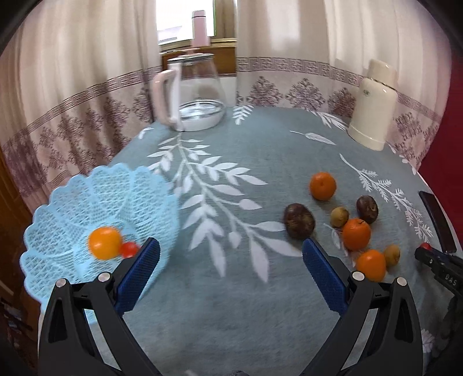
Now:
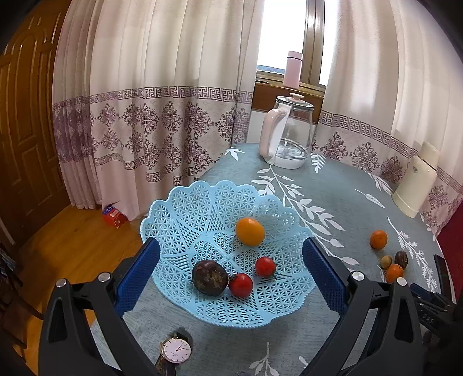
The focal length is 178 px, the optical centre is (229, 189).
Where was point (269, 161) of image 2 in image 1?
[178, 128]
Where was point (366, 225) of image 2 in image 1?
[305, 170]
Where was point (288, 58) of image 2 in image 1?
[193, 18]
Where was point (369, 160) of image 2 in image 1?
[311, 97]
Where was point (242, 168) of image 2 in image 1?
[143, 145]
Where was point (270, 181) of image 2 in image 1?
[171, 150]
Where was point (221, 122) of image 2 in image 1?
[136, 105]
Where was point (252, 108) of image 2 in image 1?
hidden
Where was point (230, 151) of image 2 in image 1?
[141, 132]
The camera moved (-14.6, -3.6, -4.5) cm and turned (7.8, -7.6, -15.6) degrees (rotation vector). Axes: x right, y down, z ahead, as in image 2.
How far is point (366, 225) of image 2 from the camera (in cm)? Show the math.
In image 1: (305, 170)
Lens distortion: too large to triangulate
Depth ≈ 30.8 cm
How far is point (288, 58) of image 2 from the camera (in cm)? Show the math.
In image 1: (193, 18)
Lens distortion: too large to triangulate
Depth ≈ 52.0 cm
